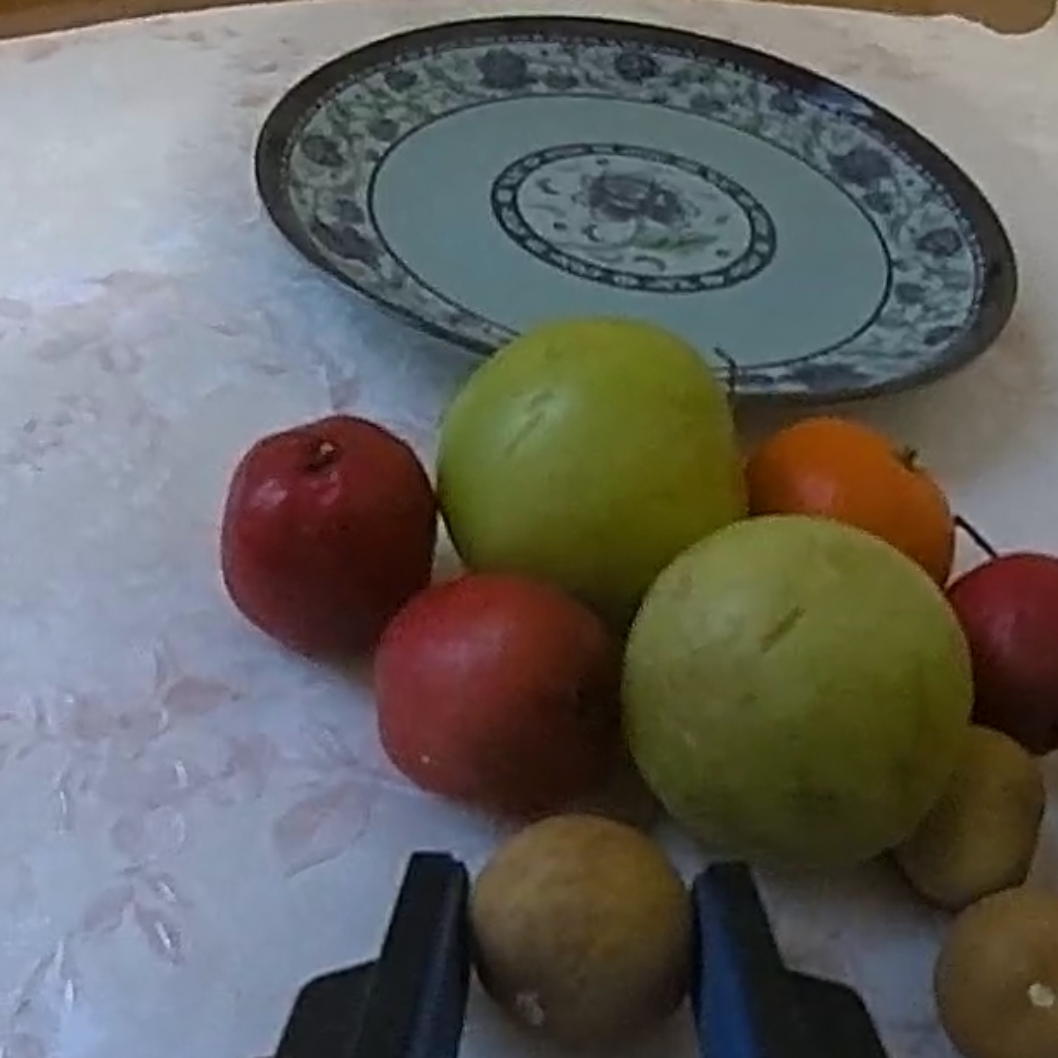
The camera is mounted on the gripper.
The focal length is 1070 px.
Suppose two grippers wait at opposite side edges of the image. Which one, left or right, has the longer reach to the green apple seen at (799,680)?
Answer:
Left
If the green apple were pushed to the left in the image, would it end up nearer the photo's centre?
Answer:
Yes
